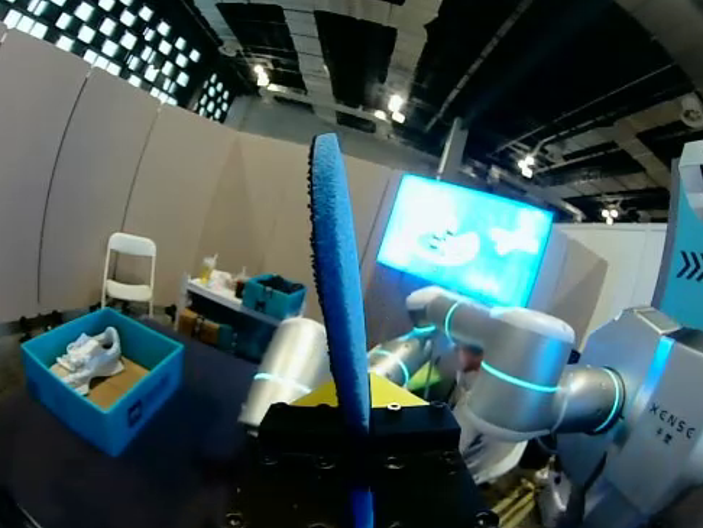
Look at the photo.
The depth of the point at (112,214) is 1.9 meters.
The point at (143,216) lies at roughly 2.1 meters from the camera.
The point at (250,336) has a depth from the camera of 1.9 meters.
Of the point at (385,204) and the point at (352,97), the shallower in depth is the point at (385,204).
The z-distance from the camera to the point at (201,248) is 2.6 meters.
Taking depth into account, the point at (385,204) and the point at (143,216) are 2.0 meters apart.
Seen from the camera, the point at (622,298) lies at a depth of 2.0 meters.
